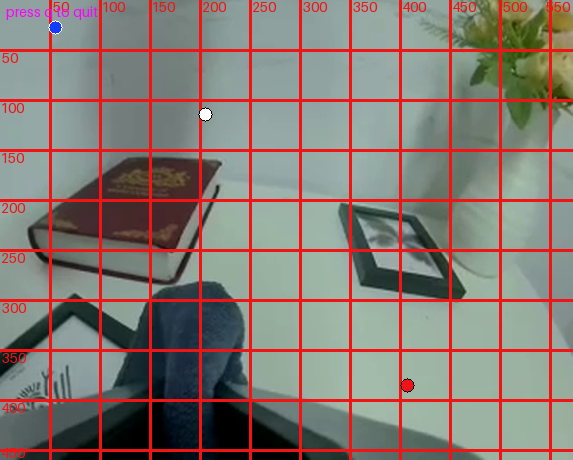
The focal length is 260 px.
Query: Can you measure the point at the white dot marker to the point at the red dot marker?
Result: 41.8 cm
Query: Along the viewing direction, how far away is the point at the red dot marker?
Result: 17.3 cm
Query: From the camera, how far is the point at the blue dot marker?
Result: 30.0 cm
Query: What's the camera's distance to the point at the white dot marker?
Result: 39.1 cm
